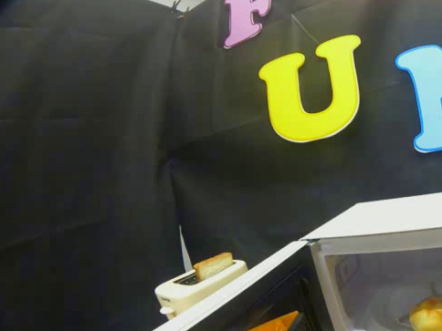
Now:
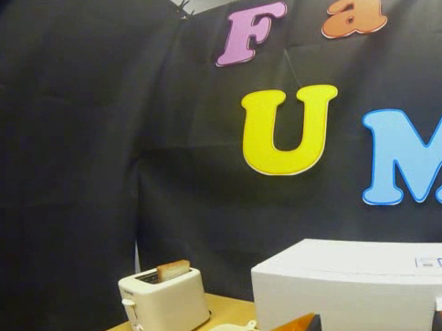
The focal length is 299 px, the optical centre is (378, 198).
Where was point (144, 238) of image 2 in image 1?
[190, 240]
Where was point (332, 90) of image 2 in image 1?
[354, 39]
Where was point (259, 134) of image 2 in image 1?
[285, 102]
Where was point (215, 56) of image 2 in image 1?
[222, 40]
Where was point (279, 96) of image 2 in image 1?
[298, 58]
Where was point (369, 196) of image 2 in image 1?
[422, 143]
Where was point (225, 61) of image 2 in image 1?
[232, 42]
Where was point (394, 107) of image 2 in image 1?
[426, 43]
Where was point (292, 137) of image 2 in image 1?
[322, 96]
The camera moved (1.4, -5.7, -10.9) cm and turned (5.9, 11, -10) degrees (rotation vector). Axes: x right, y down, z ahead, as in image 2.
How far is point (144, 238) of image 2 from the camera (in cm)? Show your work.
In image 1: (190, 240)
Lens distortion: too large to triangulate
Estimated depth ≈ 83.4 cm
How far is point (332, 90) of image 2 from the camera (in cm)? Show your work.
In image 1: (354, 39)
Lens distortion: too large to triangulate
Estimated depth ≈ 83.7 cm
